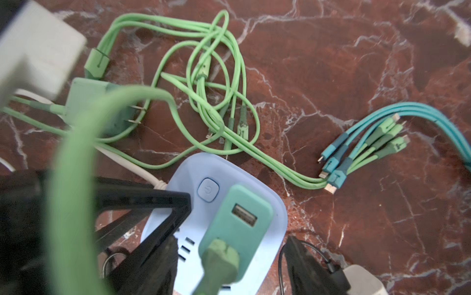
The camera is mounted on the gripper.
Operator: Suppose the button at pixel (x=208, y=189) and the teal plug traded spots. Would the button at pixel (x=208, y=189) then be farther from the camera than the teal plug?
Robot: no
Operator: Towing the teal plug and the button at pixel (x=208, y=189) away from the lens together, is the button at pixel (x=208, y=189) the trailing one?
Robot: no
